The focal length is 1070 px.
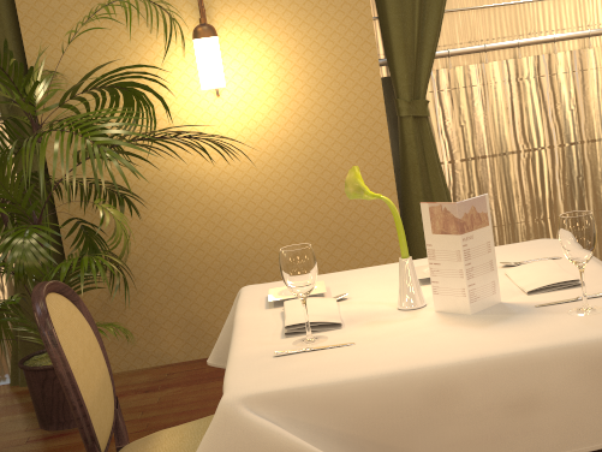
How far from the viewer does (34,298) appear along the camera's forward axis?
8.56ft

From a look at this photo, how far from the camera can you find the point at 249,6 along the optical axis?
516 cm

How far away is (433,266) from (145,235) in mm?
2937

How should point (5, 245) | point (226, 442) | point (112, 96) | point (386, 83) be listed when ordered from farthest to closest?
point (386, 83), point (112, 96), point (5, 245), point (226, 442)

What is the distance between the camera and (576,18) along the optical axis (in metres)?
5.43

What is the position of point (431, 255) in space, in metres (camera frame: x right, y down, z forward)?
(0.32, 0.07, 2.58)

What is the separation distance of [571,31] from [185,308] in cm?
243

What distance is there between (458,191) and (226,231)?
1.21 m

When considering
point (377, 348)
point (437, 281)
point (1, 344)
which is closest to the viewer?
point (377, 348)

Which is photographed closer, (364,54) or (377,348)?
(377,348)

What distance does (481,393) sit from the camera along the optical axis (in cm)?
219

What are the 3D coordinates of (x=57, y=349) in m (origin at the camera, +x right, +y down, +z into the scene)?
(-0.56, 0.28, 2.53)

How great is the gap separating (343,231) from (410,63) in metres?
0.90

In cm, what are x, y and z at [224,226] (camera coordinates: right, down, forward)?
(-38, 0, 532)

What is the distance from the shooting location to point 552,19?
543cm

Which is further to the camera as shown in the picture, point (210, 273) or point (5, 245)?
point (210, 273)

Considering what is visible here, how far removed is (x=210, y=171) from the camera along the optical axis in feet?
17.3

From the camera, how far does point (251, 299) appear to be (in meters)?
3.06

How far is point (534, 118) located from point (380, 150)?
854 millimetres

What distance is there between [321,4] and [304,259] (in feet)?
9.64

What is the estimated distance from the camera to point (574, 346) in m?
2.19

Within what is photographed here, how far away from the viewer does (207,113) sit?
5234 mm

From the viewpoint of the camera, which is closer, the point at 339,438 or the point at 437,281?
the point at 339,438
